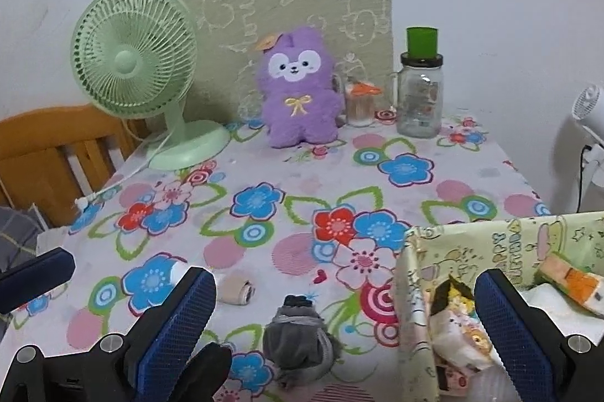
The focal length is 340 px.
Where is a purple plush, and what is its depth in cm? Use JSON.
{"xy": [298, 90], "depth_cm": 54.8}
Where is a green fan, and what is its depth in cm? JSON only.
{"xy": [137, 54], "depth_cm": 39.4}
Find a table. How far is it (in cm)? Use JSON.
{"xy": [292, 197], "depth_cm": 45.7}
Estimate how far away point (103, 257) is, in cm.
36.1
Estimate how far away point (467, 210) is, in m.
0.410
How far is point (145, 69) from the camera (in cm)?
41.2
